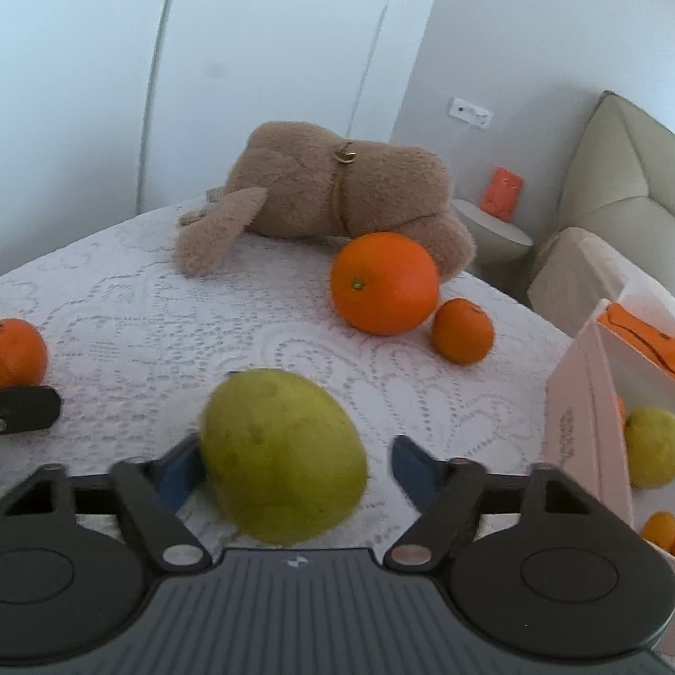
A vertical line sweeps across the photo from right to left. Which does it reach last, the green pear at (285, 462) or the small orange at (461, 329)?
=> The green pear
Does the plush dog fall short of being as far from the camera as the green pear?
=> No
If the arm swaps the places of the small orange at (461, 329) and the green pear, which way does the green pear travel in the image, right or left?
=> Right
